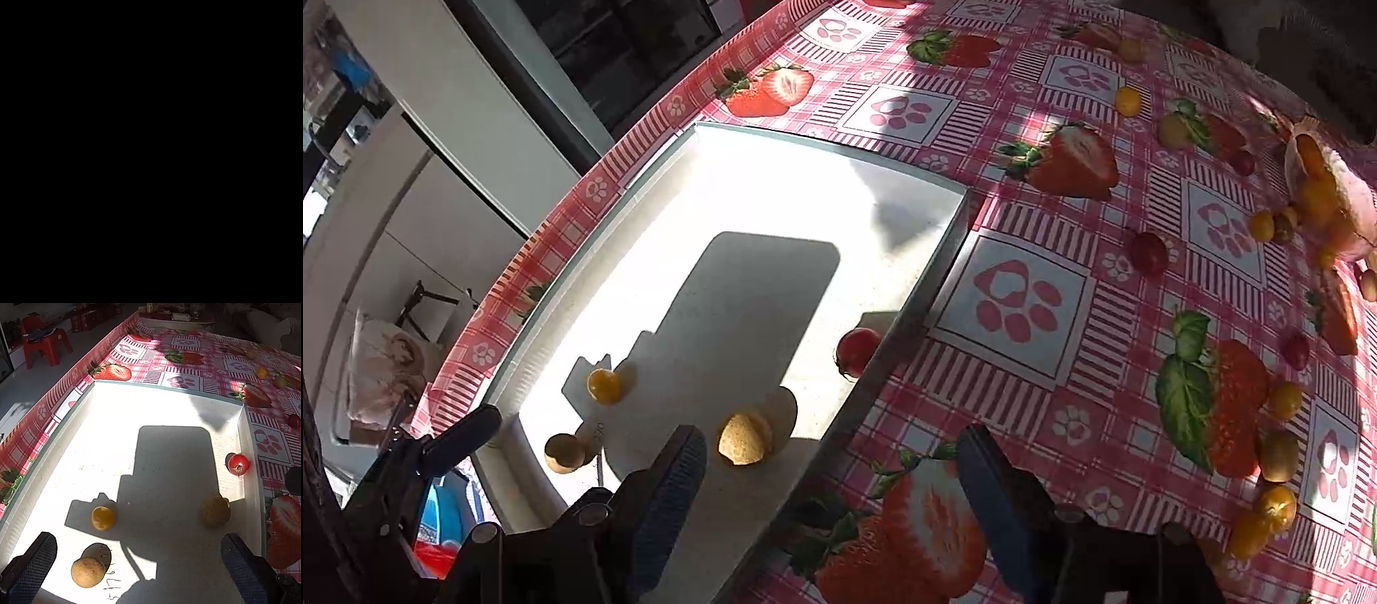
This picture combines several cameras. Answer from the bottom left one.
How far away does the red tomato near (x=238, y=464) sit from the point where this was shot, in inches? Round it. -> Around 8in.
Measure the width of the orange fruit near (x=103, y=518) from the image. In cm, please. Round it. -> That'd be about 2cm.
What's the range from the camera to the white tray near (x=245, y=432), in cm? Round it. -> About 22cm from the camera.
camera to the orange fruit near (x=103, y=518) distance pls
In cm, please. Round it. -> Depth: 17cm.
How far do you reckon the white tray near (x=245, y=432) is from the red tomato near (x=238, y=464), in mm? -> 54mm
